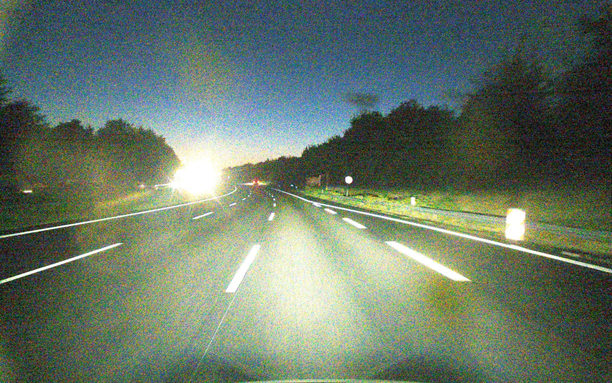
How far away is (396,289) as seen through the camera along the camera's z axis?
304 inches

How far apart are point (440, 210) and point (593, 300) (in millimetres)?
21965

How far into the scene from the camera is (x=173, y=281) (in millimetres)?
8194

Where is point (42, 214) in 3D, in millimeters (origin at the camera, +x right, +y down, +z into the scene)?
(-10906, 1010, 20931)

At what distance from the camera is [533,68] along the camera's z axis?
86.5ft

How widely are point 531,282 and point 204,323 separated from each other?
5.58 metres

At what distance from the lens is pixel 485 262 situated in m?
10.8

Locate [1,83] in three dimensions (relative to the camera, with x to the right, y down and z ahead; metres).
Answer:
(-38.82, -12.52, 64.59)

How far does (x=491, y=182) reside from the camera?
29954 mm

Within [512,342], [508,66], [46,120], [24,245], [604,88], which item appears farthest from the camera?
[46,120]

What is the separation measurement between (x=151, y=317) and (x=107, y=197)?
27.0 metres

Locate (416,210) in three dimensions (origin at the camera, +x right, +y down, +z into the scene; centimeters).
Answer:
(693, 136, 3366)

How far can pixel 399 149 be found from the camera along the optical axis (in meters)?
52.0

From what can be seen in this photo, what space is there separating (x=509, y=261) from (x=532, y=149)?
1805 centimetres

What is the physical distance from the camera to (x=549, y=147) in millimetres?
23071

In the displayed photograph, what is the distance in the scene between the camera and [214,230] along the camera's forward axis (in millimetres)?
18156

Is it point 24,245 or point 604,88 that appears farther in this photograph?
point 604,88

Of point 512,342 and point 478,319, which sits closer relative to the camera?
point 512,342

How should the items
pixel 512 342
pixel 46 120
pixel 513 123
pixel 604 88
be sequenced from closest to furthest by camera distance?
1. pixel 512 342
2. pixel 604 88
3. pixel 513 123
4. pixel 46 120

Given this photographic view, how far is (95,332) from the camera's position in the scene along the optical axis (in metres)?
5.37

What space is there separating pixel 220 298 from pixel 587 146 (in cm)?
1844

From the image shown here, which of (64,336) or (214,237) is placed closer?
(64,336)

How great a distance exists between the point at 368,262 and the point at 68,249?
7.30m
